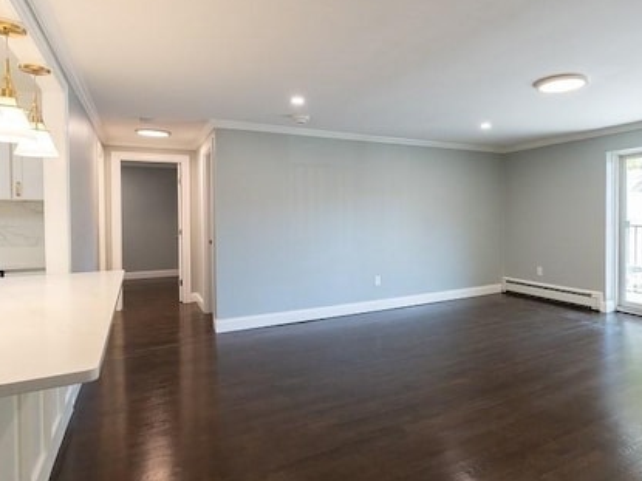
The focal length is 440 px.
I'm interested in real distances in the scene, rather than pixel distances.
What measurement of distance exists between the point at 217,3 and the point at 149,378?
2.85 m

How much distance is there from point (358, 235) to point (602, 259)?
10.3 feet

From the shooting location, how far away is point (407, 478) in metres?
2.18

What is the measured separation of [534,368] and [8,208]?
183 inches

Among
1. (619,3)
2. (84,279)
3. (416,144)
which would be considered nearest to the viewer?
(619,3)

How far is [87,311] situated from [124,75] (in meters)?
2.30

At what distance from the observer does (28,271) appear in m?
3.95

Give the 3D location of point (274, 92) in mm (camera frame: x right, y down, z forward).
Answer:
(-370, -1264, 3761)

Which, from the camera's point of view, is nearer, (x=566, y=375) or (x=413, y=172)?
(x=566, y=375)

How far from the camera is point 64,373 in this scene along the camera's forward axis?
1129mm

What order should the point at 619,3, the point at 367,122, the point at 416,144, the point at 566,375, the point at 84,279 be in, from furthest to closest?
the point at 416,144 > the point at 367,122 > the point at 566,375 > the point at 84,279 > the point at 619,3

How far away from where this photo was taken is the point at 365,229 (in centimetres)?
575

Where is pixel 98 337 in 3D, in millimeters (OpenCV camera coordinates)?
(-632, 278, 1399)

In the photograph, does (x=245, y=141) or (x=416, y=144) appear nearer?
(x=245, y=141)

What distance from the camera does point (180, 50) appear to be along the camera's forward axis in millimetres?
2900

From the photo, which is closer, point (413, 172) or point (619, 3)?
point (619, 3)

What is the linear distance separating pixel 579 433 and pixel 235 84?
135 inches

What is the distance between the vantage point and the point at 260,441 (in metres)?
2.66

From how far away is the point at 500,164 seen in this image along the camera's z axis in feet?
22.0

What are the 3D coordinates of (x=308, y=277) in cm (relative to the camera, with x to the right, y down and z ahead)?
(-11, 44, 545)

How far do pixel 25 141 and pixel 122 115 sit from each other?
2863mm

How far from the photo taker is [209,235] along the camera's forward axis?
5.55 metres

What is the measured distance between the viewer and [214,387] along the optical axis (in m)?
3.49
